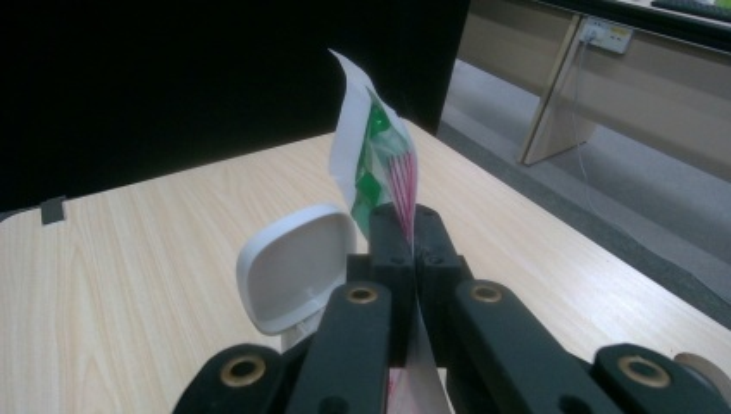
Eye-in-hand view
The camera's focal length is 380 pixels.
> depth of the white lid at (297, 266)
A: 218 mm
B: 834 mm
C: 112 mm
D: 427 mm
A: 218 mm
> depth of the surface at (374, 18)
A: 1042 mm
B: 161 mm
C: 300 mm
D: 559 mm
A: 1042 mm
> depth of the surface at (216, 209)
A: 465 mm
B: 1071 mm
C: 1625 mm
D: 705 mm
A: 465 mm
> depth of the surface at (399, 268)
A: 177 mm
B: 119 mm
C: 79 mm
C: 79 mm
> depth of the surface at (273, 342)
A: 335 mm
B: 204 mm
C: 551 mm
A: 335 mm
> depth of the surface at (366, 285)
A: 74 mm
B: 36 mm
A: 74 mm
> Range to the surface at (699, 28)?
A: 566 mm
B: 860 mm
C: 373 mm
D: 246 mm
B: 860 mm
